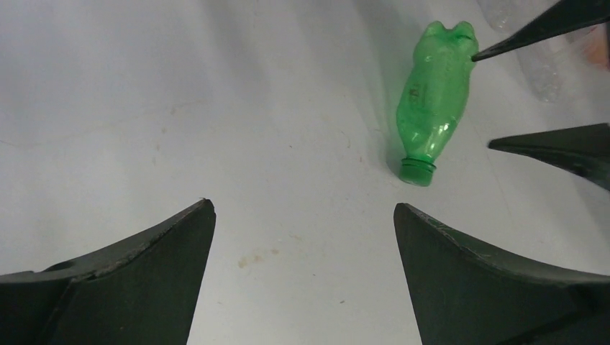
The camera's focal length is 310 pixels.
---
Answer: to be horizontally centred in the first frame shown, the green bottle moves left.
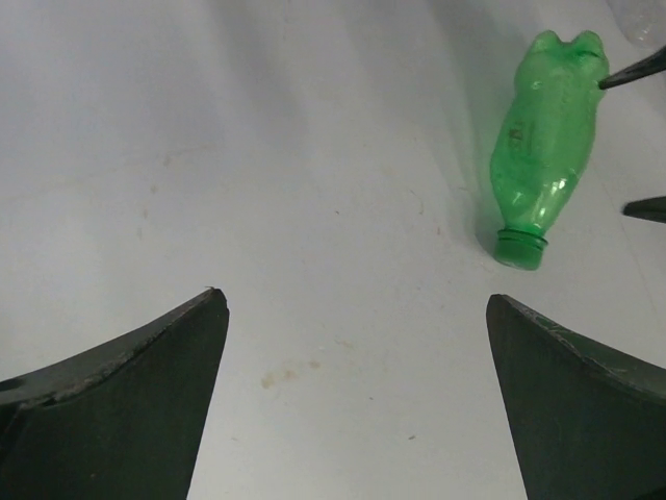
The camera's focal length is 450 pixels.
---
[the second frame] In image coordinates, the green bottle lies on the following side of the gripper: right.
